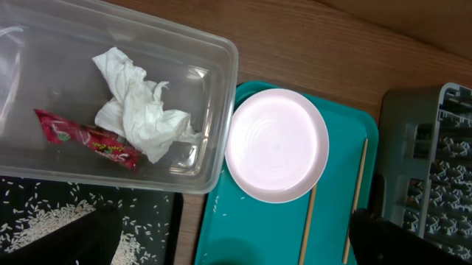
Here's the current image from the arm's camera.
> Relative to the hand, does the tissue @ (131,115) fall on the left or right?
Left
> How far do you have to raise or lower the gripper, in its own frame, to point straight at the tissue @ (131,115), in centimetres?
Down 3.9 centimetres
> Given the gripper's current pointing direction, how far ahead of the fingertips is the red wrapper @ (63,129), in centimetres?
About 20.0 centimetres
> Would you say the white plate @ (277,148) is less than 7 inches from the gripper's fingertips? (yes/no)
No
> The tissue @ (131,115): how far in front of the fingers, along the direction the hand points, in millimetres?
About 209 millimetres
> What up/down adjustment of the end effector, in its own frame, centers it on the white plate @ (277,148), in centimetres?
Down 13.0 centimetres
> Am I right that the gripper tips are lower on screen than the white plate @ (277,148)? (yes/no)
Yes
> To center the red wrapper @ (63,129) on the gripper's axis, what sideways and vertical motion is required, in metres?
Left 0.220 metres, then down 0.056 metres
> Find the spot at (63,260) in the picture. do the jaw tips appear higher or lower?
Higher
